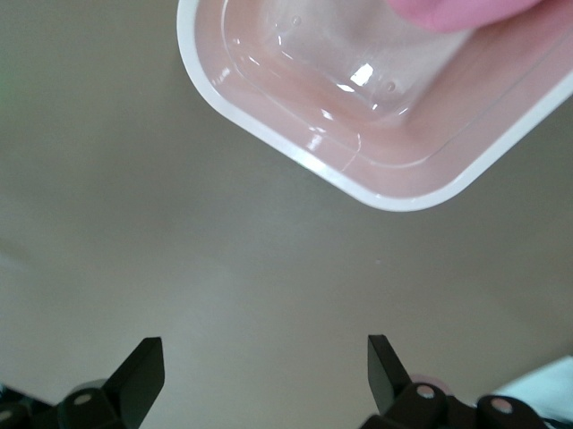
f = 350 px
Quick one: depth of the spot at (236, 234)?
About 50.1 cm from the camera.

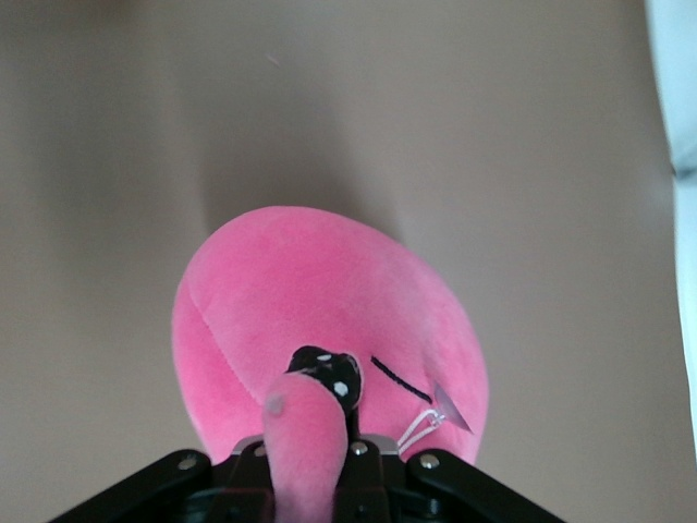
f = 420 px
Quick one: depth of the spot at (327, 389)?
About 11.4 cm from the camera.

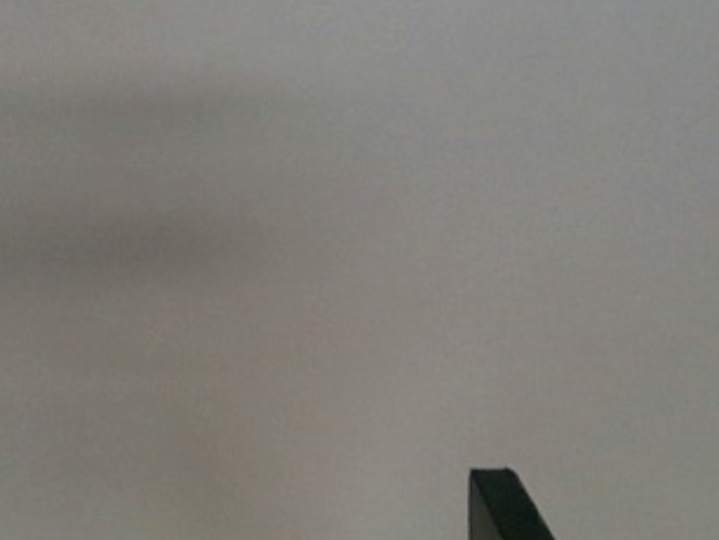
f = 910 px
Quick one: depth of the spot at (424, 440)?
About 69.8 cm from the camera.

